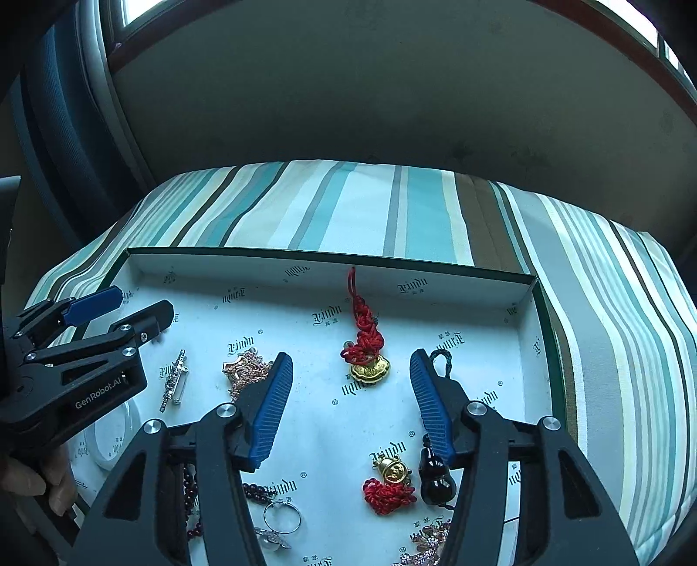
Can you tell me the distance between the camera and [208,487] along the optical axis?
0.042 m

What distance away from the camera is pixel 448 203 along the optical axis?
25.5 cm

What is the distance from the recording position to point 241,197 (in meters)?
0.293

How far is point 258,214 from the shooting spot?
246 mm

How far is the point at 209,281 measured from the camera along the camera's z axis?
188mm

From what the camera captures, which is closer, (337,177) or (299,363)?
(299,363)

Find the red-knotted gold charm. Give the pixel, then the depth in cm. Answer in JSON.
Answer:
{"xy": [368, 348], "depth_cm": 14.2}

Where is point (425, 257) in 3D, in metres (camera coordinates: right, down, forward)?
(0.059, -0.027, 0.200)

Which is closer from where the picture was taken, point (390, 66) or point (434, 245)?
point (434, 245)

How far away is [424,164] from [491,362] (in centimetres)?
51.1

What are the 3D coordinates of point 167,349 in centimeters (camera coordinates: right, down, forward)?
(-13.3, 4.2, 15.8)

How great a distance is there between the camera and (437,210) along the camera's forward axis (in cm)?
24.5

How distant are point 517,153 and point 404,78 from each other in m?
0.292

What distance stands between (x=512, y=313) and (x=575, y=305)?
86 mm

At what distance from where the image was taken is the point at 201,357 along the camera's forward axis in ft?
0.506

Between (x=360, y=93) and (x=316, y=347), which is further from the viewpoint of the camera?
(x=360, y=93)

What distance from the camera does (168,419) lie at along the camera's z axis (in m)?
0.127

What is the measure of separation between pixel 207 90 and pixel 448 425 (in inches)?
28.27
